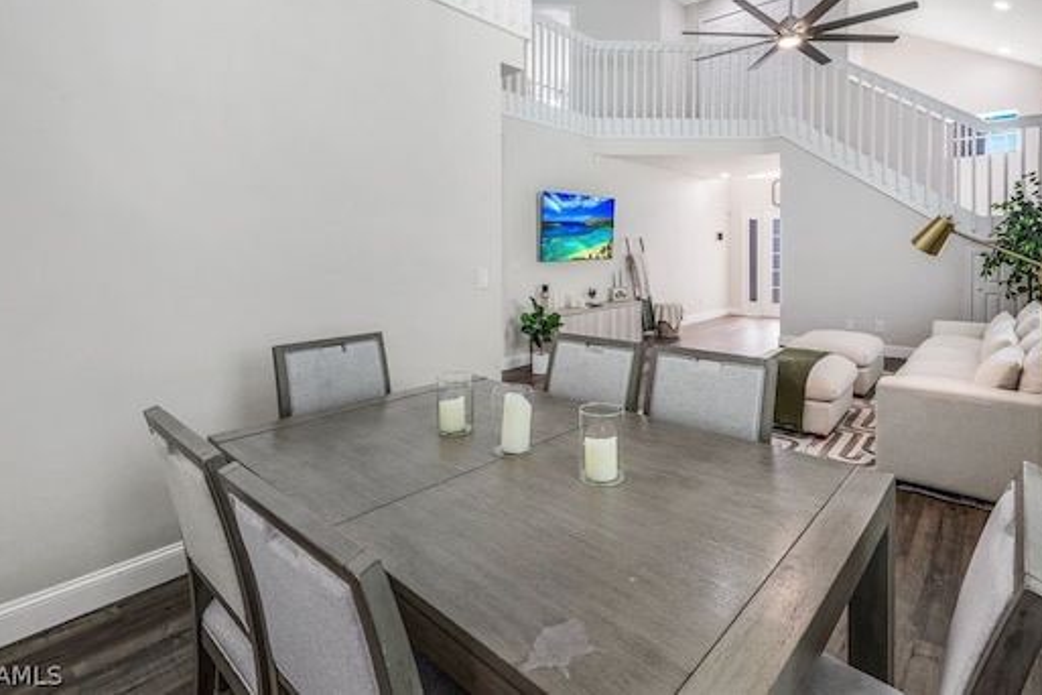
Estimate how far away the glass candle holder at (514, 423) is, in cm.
175.0
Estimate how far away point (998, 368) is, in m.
3.127
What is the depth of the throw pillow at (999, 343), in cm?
405.5
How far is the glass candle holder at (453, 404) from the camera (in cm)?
195.8
